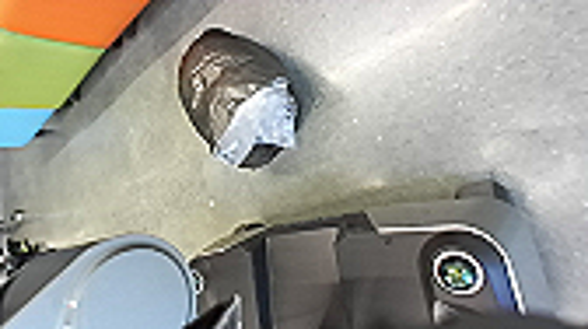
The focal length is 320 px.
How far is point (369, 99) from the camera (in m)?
0.725
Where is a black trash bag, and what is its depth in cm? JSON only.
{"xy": [236, 92], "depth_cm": 67.7}
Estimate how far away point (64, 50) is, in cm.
112.3
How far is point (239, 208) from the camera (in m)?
0.990
